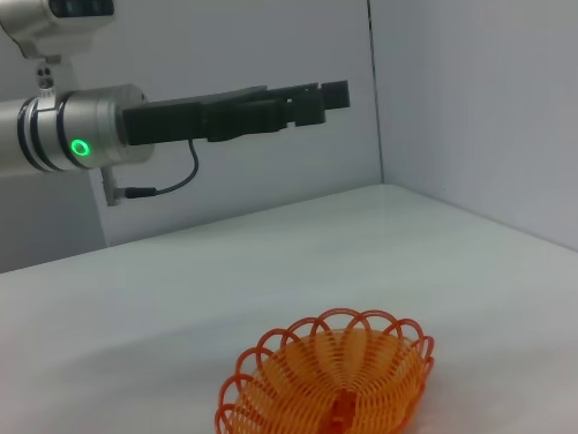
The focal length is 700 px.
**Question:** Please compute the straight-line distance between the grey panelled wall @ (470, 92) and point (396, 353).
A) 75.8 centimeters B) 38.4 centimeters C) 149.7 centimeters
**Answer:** B

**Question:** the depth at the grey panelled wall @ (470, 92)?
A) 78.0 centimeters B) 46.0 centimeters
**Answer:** A

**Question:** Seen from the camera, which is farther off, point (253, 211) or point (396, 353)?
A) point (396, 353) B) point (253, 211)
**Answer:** B

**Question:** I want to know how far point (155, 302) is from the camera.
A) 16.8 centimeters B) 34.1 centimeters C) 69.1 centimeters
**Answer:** C

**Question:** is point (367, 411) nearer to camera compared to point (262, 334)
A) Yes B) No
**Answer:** A

